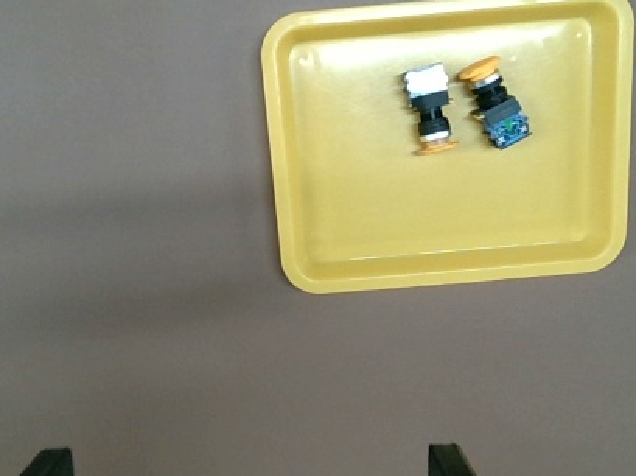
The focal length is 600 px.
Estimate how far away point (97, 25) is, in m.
0.565
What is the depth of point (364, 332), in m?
0.629
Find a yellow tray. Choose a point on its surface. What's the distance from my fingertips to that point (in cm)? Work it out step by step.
Where the fingertips would meet: at (251, 456), depth ≈ 16.4 cm
Yellow tray: at (333, 175), depth ≈ 59.2 cm
Ahead = object depth − fingertip depth = 59.2 − 16.4 = 42.8 cm
Right of the fingertips ≈ 5.2 cm
Down from the fingertips ≈ -12.1 cm
Straight-line distance = √(ahead² + right² + down²) = √(42.8² + 5.2² + (-12.1)²) = 44.8 cm
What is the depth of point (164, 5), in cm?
55.9
